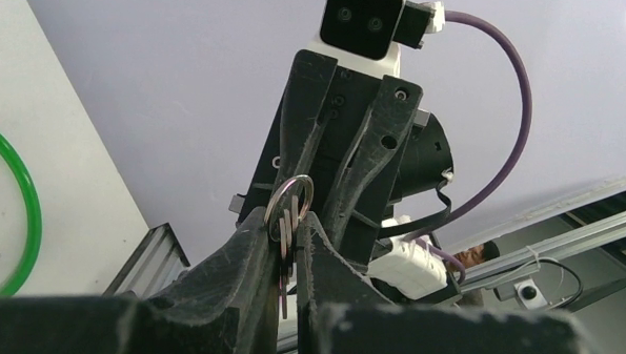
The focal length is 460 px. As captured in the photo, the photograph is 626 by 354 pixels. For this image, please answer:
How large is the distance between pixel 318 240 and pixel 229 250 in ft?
0.071

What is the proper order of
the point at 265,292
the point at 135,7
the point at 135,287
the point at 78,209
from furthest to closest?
the point at 135,7 > the point at 135,287 > the point at 78,209 > the point at 265,292

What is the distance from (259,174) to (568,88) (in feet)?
2.656

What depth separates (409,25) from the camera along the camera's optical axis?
0.808 feet

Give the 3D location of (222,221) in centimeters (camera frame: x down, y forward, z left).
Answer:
(8.1, 83.5, 16.6)

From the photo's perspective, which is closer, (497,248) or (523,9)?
(523,9)

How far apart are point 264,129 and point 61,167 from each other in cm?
32.5

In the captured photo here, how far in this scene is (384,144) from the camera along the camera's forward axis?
22.6 centimetres

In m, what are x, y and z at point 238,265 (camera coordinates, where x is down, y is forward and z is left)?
(0.018, 0.094, 0.015)

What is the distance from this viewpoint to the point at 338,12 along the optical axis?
0.247m

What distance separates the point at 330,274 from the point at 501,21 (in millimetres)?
827

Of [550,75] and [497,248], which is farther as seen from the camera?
[497,248]

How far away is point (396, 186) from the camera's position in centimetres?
32.0

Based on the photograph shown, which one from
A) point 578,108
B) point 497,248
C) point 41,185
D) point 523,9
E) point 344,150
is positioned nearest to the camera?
point 344,150

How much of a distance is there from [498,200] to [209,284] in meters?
0.915

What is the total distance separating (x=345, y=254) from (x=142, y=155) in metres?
0.639

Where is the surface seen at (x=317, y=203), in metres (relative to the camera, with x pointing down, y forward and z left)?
(0.013, 0.230, -0.002)

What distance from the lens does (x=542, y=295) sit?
2.655 feet

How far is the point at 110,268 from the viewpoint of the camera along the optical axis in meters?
0.611

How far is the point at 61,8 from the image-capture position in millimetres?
700

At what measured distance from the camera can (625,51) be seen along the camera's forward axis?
83.9cm

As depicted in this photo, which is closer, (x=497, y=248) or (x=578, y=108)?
(x=578, y=108)

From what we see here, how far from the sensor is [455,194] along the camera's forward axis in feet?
2.984
